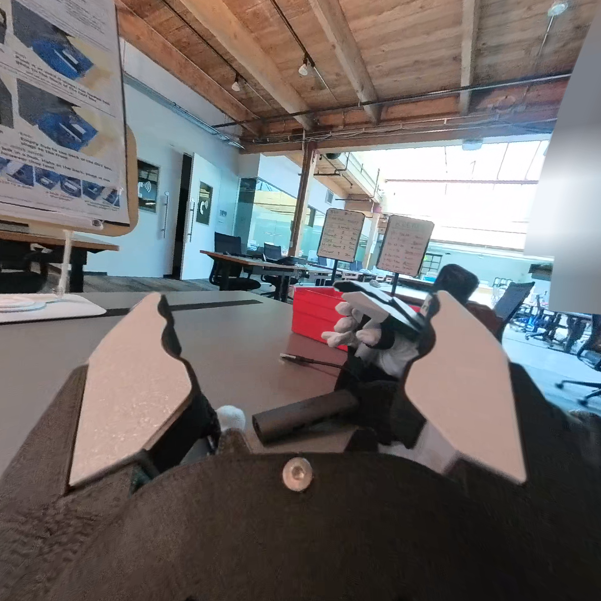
Question: Find which of the dark hub at column 302, row 414 and the table at column 227, row 331 lies farther from the camera.
Answer: The table lies farther out.

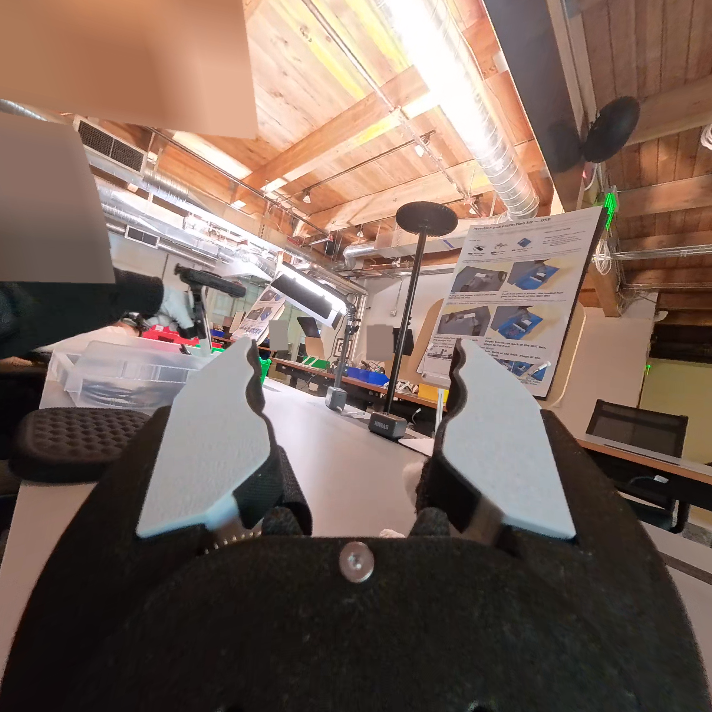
Question: Find which of the surface at column 685, row 597 and the table at column 346, row 454 lies farther from the camera.
Answer: The table at column 346, row 454 lies farther out.

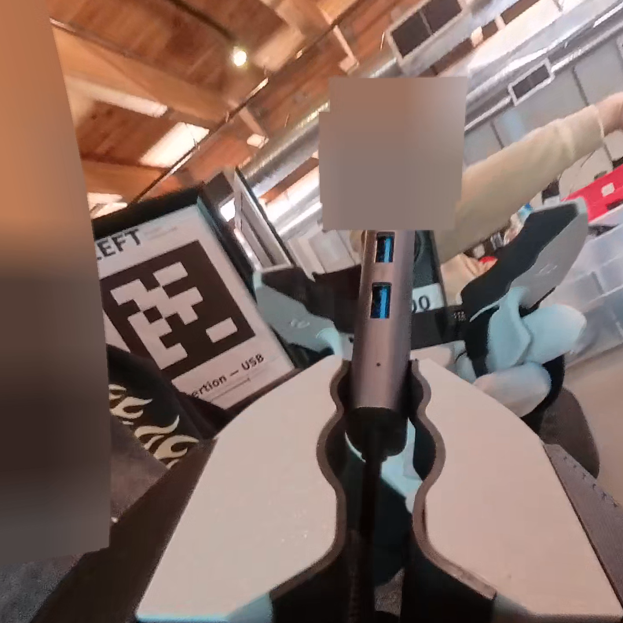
Question: Find which of the surface at column 172, row 196 and the surface at column 585, row 230 lies farther from the camera.
Answer: The surface at column 172, row 196 lies farther out.

